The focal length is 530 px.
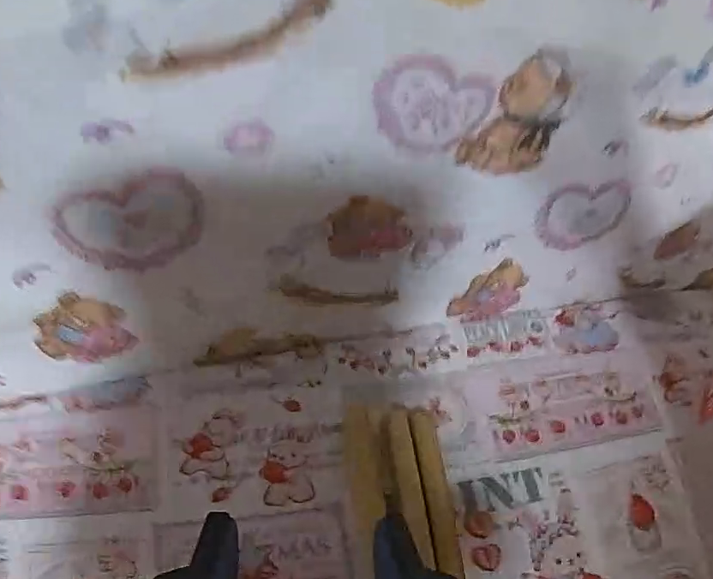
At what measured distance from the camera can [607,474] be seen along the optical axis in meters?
0.152

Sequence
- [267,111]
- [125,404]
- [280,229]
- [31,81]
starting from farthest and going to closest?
[125,404]
[280,229]
[267,111]
[31,81]

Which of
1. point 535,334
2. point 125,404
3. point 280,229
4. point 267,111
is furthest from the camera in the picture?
point 535,334

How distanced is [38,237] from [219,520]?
78mm

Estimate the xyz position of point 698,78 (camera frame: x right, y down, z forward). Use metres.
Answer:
(0.098, -0.065, 0.119)

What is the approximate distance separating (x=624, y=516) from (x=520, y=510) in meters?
0.039

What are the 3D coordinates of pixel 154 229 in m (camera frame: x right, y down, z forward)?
(-0.047, -0.015, 0.118)

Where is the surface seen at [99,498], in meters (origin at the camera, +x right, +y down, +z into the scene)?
(-0.075, 0.059, 0.131)

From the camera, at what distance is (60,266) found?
11.6cm

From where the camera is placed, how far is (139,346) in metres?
0.148

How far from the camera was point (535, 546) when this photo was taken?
13.5cm

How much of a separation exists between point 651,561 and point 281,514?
0.120 metres

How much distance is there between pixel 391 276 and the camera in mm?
157

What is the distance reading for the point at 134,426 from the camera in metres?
0.148

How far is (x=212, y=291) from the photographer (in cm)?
14.1

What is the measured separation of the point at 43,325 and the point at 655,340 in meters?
0.221

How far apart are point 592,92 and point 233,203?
94 millimetres

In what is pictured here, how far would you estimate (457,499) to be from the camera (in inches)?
5.63

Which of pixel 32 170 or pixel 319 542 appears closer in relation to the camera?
pixel 32 170

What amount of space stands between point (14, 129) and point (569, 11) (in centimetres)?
11.7

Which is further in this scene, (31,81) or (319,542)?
(319,542)

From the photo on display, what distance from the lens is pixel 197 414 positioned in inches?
6.04

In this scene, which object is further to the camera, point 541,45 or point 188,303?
point 188,303
